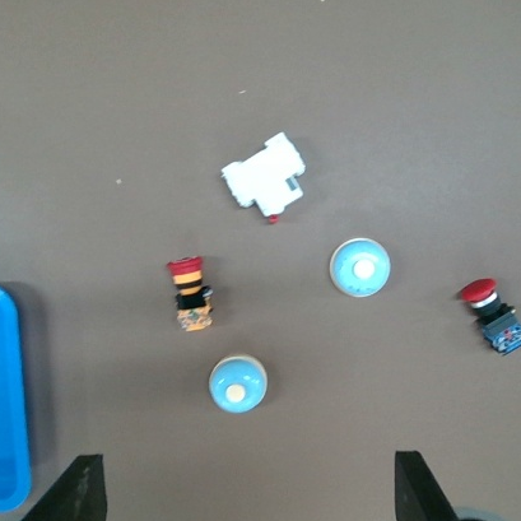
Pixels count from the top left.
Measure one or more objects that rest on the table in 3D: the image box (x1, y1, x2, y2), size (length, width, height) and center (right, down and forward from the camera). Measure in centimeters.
1. blue round cap: [330, 238, 391, 297]; [6.0, 5.7, 3.2]; [10.6, 0.7, 52.6] cm
2. blue round cap: [209, 354, 266, 413]; [6.0, 5.7, 3.8]; [-2.4, 13.4, 54.2] cm
3. small toy figure: [167, 256, 213, 331]; [7.8, 3.8, 3.3]; [-7.2, 3.5, 54.2] cm

